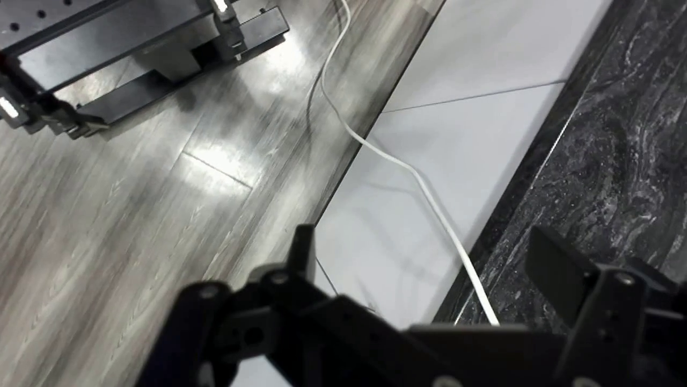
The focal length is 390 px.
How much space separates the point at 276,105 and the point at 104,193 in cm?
60.0

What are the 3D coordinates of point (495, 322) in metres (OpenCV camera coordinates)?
(0.173, 0.148, 0.458)

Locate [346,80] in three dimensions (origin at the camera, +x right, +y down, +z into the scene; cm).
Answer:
(0.1, -39.2, 134.9)

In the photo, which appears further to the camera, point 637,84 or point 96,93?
point 96,93

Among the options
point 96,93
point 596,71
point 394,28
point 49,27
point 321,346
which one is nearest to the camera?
point 321,346

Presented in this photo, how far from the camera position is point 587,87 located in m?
0.480

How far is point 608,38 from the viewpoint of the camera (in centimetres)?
49.7

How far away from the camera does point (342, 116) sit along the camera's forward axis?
136.8 centimetres

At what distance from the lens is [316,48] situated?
132.4 cm

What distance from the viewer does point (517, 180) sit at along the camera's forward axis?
495mm

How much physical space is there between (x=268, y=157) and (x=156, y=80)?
40.2 centimetres

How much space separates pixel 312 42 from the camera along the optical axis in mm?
1317

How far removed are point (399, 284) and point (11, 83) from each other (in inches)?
20.60

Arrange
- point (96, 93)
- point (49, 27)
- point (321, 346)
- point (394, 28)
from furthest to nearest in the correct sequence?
1. point (394, 28)
2. point (96, 93)
3. point (49, 27)
4. point (321, 346)

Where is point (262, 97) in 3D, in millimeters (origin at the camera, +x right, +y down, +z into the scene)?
(-277, -321, 1300)

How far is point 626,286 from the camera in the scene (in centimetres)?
11.0

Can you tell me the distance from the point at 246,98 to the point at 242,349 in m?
1.261

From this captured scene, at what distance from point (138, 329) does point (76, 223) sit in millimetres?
399

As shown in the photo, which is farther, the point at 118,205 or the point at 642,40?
the point at 118,205

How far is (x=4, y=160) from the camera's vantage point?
1139 mm

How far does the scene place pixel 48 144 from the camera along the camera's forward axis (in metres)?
1.156

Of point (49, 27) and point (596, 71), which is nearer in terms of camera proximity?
point (49, 27)

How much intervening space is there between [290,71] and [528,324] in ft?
3.558
